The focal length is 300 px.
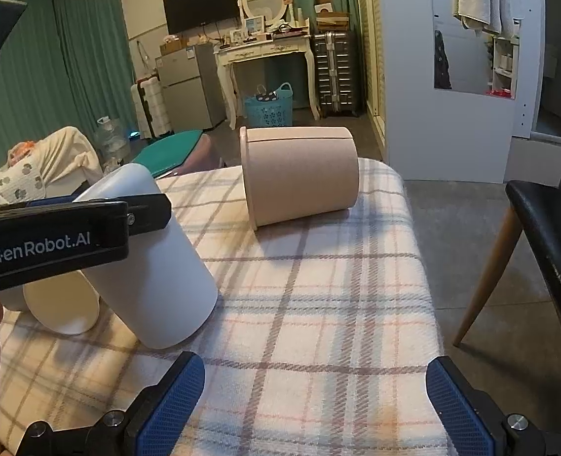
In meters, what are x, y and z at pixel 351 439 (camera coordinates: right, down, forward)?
(0.031, 0.098, 0.115)

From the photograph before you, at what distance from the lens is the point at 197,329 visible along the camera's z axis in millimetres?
179

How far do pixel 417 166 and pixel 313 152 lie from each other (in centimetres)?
124.2

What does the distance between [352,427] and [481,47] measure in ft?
4.640

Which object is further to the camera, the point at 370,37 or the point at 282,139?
the point at 370,37

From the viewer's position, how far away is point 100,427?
6.1cm

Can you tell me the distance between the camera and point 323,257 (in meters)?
0.224

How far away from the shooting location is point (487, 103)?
1017 mm

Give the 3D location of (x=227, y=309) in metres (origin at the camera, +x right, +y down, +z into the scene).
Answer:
(-0.037, 0.055, 0.201)

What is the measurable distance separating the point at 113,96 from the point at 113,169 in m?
1.304

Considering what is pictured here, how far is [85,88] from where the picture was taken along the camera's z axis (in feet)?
9.491

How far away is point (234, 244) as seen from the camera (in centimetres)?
26.1

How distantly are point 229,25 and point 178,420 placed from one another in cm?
300.9

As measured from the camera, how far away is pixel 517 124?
1036 mm

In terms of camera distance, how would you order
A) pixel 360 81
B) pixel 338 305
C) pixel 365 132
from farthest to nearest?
pixel 360 81 > pixel 365 132 > pixel 338 305

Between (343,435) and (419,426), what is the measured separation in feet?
0.123

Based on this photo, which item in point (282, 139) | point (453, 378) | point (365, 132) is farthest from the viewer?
point (365, 132)

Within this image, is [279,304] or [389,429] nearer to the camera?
[389,429]

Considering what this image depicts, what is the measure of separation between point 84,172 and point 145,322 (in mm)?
1772

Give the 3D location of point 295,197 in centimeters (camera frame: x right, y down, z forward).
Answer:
(1.1, -2.3, 23.3)

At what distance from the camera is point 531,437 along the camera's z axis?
0.044 meters

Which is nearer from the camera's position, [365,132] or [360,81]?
[365,132]

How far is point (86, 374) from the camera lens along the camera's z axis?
173mm
